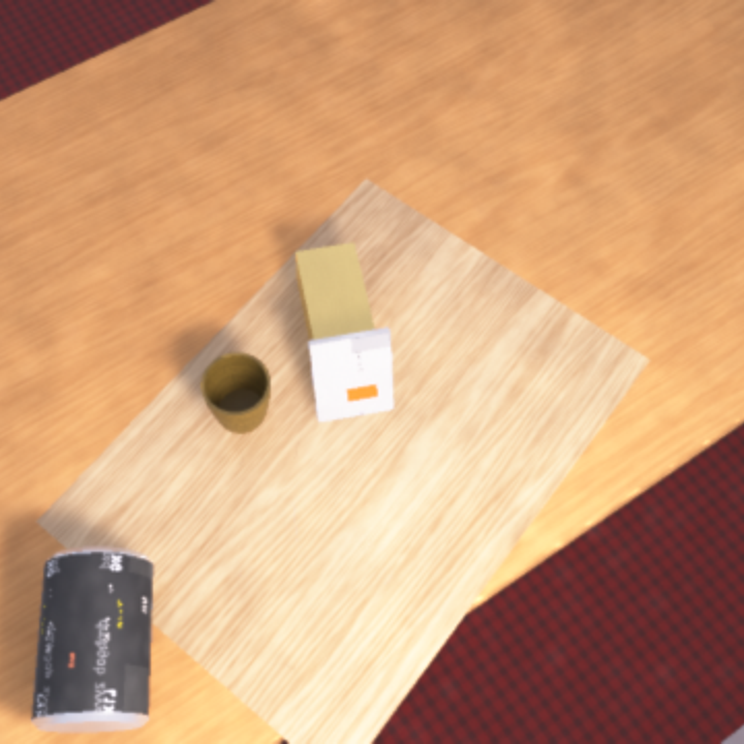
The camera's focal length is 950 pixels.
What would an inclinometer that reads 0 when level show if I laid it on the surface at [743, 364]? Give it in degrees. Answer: approximately 0°
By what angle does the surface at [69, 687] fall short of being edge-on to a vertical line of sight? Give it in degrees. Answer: approximately 80°
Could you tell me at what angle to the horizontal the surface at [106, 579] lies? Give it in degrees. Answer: approximately 21°
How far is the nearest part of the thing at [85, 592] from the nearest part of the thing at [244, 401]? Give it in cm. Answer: approximately 11.4 cm
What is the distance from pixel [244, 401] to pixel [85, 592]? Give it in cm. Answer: approximately 20.3 cm
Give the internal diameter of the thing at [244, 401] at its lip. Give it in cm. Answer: approximately 4.7 cm
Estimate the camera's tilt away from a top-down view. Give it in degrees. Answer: approximately 26°
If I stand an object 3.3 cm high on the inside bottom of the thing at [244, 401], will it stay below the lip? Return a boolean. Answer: true
